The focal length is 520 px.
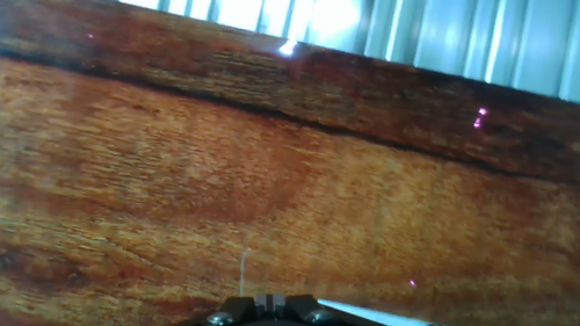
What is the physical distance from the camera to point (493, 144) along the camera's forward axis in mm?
416

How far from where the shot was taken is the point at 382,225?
0.412m

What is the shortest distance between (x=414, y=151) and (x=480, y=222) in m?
0.075

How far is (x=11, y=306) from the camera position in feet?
1.327

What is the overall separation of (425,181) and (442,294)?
0.088m

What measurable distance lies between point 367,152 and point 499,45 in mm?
135

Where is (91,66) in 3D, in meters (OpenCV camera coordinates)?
(-0.157, -0.076, 0.412)

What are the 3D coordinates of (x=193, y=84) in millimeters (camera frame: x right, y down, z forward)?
(-77, -63, 413)

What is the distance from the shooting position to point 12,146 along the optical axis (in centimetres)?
40.8

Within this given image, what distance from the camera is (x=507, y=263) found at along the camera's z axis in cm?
41.3

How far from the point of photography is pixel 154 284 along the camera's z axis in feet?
1.337

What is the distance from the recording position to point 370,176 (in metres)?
0.414

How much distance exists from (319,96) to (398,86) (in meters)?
0.063

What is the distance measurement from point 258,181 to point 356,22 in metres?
0.149

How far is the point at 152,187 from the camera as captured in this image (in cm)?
41.0

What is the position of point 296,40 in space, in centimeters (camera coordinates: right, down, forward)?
(0.5, -9.8, 41.7)

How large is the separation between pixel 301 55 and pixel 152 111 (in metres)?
0.126

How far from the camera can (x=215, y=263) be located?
0.409m
